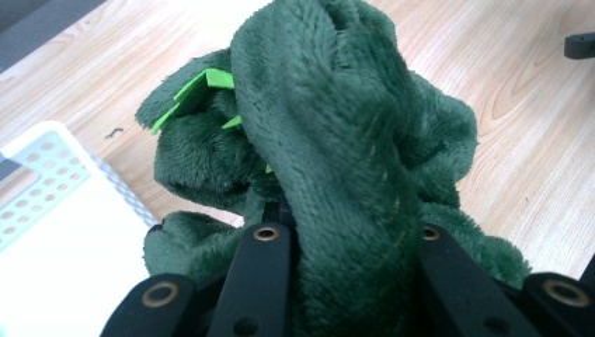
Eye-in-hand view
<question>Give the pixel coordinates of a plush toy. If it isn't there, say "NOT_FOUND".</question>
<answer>[337, 162]</answer>
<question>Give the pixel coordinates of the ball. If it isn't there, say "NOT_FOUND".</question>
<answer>NOT_FOUND</answer>
